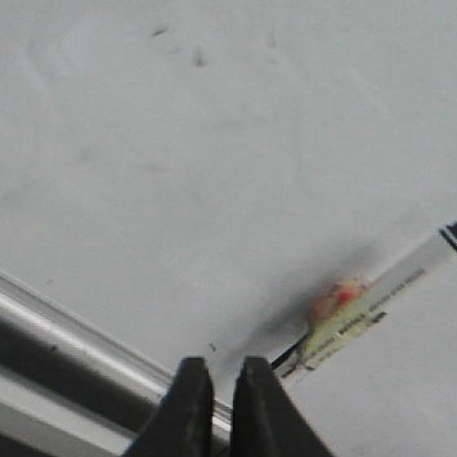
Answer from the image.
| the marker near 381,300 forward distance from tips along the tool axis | 6.1 inches |
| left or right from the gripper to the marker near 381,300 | right |
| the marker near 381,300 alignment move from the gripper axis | right 2.8 inches; down 2.4 inches |
